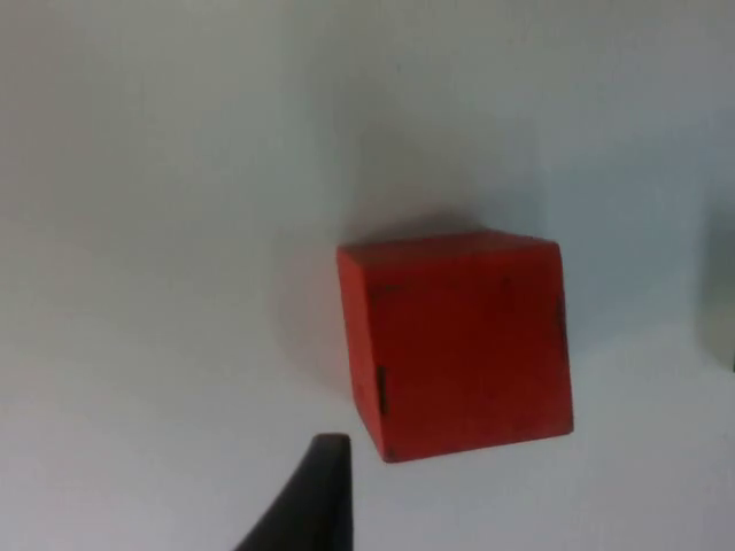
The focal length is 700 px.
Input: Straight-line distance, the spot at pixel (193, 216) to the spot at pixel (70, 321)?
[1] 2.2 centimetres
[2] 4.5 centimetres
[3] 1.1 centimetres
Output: [2] 4.5 centimetres
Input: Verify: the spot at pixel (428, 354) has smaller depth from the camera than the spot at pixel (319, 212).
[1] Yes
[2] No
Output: [1] Yes
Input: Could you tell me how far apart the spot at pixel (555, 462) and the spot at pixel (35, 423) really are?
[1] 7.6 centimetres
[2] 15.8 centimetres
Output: [2] 15.8 centimetres
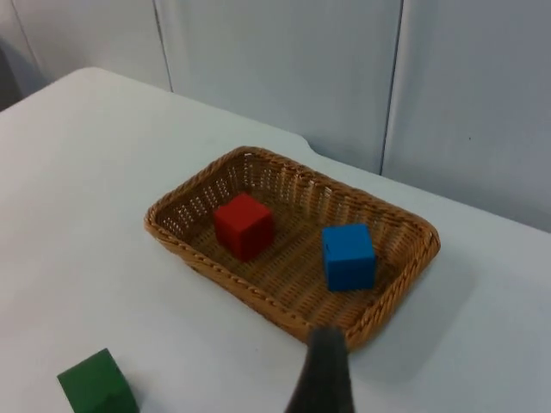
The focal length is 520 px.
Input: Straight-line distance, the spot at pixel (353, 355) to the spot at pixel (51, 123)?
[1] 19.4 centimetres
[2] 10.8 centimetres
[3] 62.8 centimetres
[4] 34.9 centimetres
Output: [3] 62.8 centimetres
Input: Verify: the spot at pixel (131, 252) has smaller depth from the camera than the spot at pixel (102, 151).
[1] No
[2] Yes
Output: [2] Yes
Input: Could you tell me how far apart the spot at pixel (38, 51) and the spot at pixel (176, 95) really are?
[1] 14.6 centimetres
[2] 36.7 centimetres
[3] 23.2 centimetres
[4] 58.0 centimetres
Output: [2] 36.7 centimetres
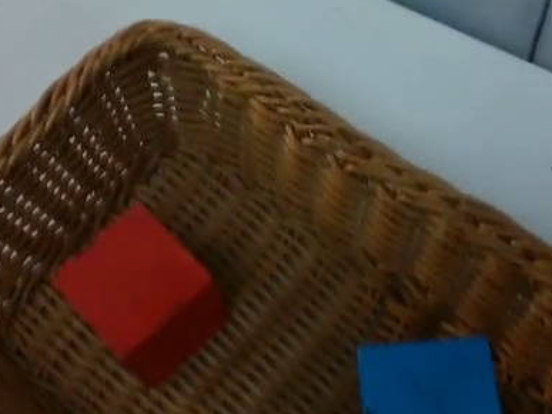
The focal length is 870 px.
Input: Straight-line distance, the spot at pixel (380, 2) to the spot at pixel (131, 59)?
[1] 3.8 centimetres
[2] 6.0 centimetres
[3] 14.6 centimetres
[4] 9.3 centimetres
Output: [3] 14.6 centimetres
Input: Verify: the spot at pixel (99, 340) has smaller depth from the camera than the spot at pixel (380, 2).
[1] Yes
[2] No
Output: [1] Yes
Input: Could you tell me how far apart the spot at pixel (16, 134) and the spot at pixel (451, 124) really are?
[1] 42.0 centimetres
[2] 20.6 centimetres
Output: [2] 20.6 centimetres
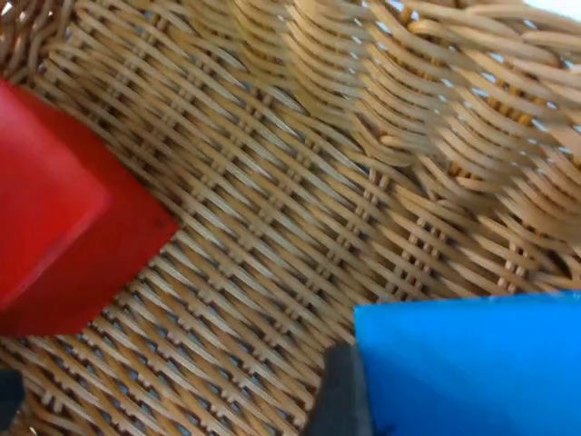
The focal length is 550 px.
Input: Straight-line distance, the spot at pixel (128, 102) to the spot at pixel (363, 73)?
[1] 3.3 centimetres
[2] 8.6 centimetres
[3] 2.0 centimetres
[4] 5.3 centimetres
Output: [2] 8.6 centimetres
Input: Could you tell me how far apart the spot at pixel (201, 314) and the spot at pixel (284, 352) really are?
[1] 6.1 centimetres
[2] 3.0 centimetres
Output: [2] 3.0 centimetres
